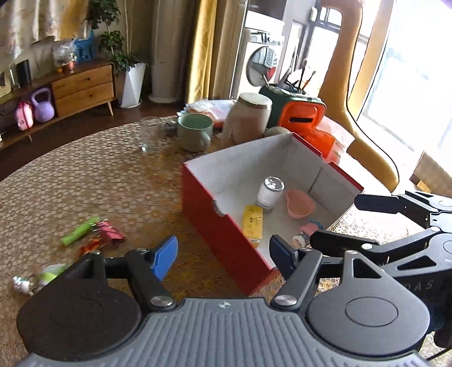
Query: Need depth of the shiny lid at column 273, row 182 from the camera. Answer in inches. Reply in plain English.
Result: The depth of the shiny lid at column 273, row 182 is 14.7 in.
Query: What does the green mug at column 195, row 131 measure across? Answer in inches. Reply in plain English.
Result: The estimated width of the green mug at column 195, row 131 is 3.3 in.
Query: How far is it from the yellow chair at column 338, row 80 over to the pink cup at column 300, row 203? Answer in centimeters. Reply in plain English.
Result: The segment joining the yellow chair at column 338, row 80 and the pink cup at column 300, row 203 has a length of 82.3 cm.
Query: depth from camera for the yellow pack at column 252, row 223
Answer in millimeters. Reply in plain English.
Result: The yellow pack at column 252, row 223 appears at a camera distance of 346 mm.
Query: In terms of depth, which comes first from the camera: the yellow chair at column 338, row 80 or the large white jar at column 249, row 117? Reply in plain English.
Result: Weighing the yellow chair at column 338, row 80 against the large white jar at column 249, row 117 for camera distance, the nearer is the large white jar.
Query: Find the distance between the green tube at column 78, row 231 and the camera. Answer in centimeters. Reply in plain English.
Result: The z-distance from the camera to the green tube at column 78, row 231 is 29.7 cm.
